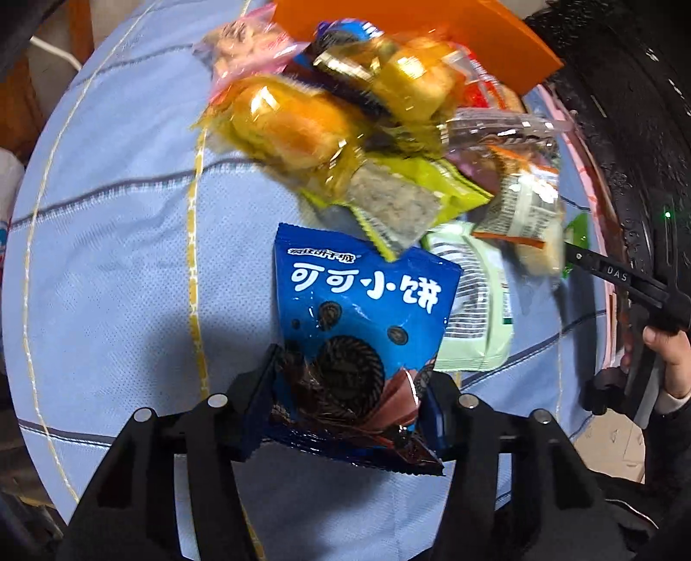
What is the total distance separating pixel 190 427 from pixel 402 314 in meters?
0.079

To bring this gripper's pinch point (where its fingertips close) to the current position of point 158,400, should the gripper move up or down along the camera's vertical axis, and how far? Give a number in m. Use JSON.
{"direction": "down", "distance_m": 0.031}

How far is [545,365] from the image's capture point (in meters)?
0.194

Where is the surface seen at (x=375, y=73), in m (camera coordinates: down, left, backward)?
(-0.105, -0.017, -0.101)

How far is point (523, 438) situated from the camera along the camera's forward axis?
0.056 meters

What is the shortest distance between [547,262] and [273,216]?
210 mm

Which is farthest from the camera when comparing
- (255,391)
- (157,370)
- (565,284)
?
(565,284)

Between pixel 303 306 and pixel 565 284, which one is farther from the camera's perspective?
pixel 565 284

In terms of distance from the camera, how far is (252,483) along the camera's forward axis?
0.386ft

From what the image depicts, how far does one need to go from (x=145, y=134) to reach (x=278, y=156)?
109mm

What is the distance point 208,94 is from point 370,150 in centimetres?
13.3

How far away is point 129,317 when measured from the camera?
11.3 cm

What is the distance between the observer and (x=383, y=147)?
15.0 centimetres

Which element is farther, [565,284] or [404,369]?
[565,284]

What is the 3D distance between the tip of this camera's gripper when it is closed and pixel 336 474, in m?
0.084

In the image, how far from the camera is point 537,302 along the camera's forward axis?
0.201 metres

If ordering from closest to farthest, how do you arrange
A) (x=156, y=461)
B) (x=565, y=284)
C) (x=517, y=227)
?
(x=156, y=461) → (x=517, y=227) → (x=565, y=284)

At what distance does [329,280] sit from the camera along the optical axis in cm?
10.1

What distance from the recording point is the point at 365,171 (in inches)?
5.26

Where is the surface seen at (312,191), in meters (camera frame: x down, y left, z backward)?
(-0.053, 0.017, -0.147)

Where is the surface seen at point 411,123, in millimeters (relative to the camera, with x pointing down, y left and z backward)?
(-86, -37, -120)

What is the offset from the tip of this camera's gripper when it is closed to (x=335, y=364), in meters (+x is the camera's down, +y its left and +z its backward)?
(-0.006, 0.002, 0.041)

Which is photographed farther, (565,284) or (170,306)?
(565,284)

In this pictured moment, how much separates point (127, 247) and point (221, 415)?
12.0 centimetres

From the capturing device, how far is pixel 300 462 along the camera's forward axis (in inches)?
5.04

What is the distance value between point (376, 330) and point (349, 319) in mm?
10

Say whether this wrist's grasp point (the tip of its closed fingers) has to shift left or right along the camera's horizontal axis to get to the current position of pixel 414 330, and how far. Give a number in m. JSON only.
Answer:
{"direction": "right", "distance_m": 0.026}
